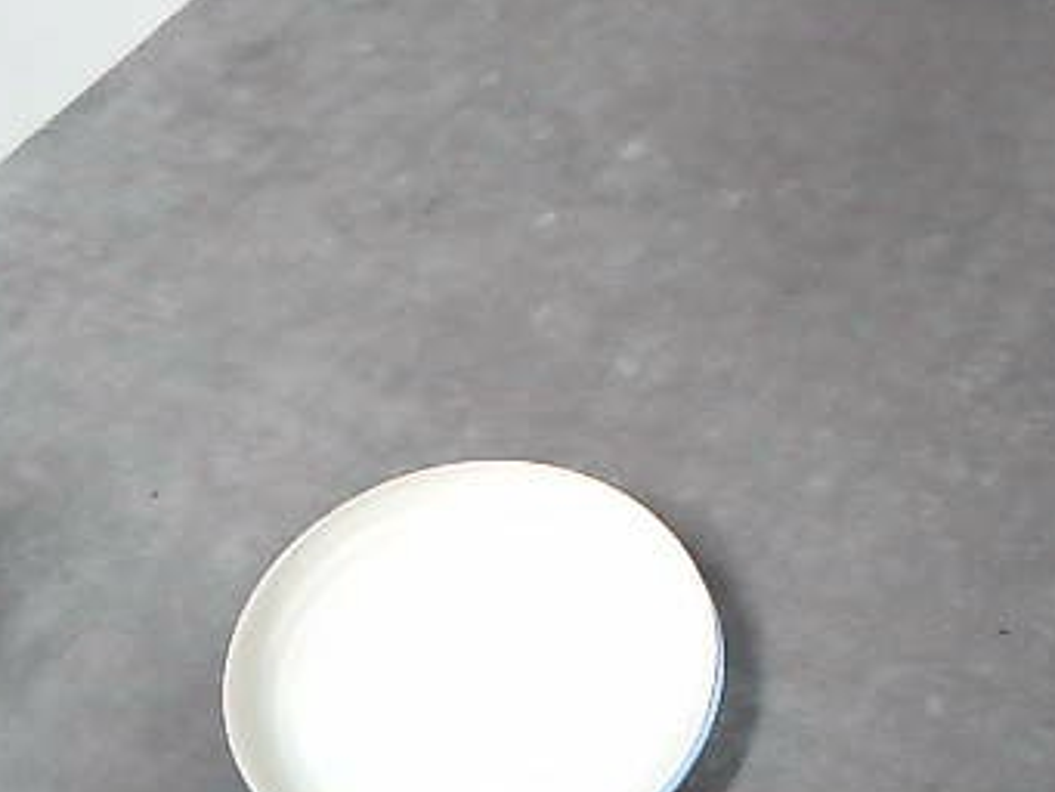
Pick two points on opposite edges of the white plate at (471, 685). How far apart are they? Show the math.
Real size ≈ 20.1 cm
Edge pixels: (245, 782), (698, 575)
Size in the image = √((698 − 245)² + (782 − 575)²) = 498 px
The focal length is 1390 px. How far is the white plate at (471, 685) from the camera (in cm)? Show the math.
Distance from the camera = focal length × real size / size in the image = 1390 × 20.1 / 498 = 56.1 cm
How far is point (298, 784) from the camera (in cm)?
56.2
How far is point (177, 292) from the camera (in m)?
0.804
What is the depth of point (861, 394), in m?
0.640
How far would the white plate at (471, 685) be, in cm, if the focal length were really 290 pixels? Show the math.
Distance from the camera = focal length × real size / size in the image = 290 × 20.1 / 498 = 11.7 cm
